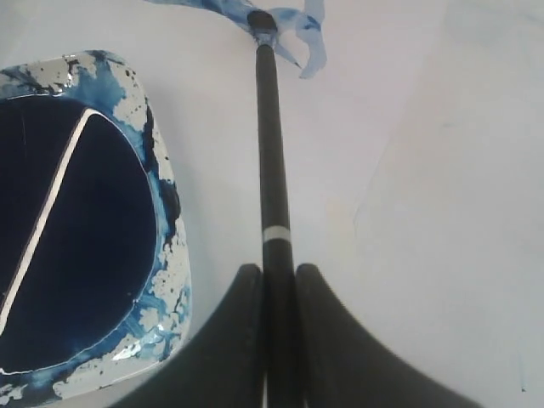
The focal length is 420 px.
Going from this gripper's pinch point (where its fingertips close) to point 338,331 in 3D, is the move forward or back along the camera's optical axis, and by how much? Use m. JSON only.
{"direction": "back", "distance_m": 0.038}

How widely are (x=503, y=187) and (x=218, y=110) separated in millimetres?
225

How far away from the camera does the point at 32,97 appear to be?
0.322 m

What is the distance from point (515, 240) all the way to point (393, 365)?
0.953 ft

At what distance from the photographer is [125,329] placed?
29.8cm

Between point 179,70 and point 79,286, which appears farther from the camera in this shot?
point 179,70

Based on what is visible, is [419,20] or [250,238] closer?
[250,238]

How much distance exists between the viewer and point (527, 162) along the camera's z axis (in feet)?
1.049

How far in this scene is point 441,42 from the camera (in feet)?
1.095

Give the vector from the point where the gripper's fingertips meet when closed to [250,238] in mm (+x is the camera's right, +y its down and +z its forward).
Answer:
(-17, 6, 195)

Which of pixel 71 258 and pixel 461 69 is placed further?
pixel 461 69

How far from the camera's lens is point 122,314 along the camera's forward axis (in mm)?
301

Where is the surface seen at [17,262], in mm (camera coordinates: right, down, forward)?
(-184, 55, 307)

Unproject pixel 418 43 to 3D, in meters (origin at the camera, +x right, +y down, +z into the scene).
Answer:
(0.117, -0.113, 0.334)

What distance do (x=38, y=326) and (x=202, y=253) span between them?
125 mm

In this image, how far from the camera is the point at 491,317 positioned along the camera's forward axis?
30.5cm

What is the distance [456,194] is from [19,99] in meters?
0.339

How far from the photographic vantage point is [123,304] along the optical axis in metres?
0.302

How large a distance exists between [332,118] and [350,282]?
12.6 centimetres

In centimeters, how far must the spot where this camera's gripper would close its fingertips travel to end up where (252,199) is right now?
20.1

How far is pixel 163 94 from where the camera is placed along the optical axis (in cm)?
33.1

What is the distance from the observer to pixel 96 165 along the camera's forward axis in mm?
317

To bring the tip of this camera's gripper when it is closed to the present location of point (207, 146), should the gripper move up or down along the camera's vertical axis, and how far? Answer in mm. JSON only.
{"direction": "up", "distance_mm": 65}

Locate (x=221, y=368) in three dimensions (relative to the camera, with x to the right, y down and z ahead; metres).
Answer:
(-0.008, 0.031, 0.071)

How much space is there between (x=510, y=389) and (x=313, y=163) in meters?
0.213
